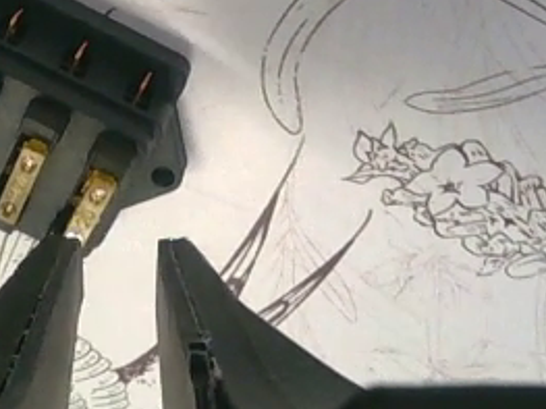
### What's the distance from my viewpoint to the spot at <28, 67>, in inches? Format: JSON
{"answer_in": 6.2}

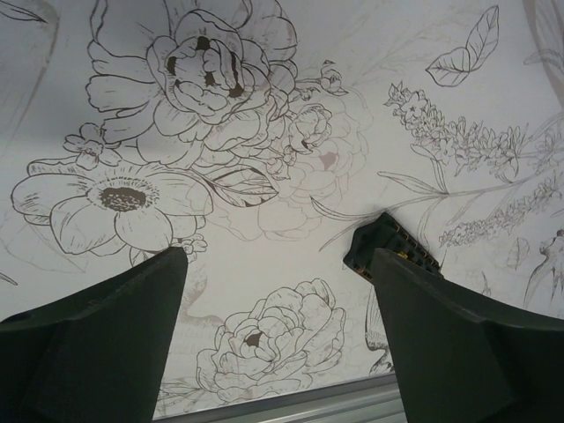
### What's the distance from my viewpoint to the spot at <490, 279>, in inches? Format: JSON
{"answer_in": 15.1}

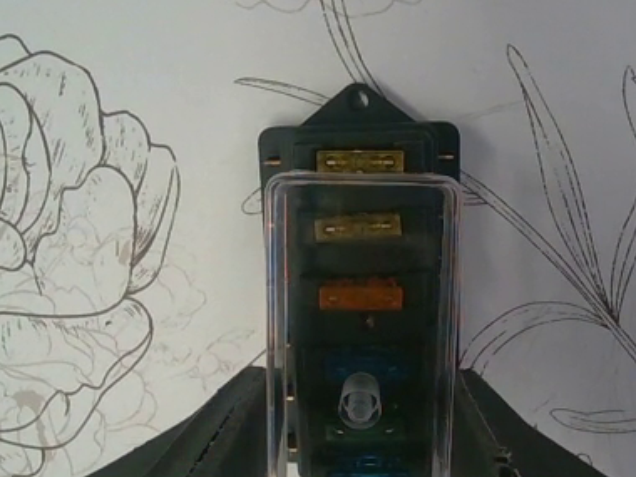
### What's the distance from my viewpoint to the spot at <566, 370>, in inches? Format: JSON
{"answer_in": 7.3}

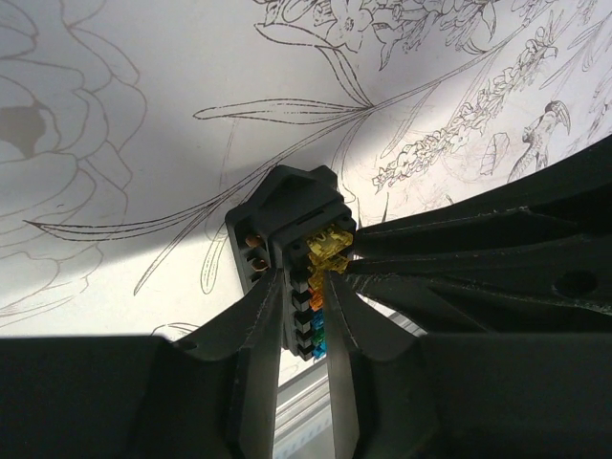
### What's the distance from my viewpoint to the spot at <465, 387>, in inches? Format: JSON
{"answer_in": 1.3}

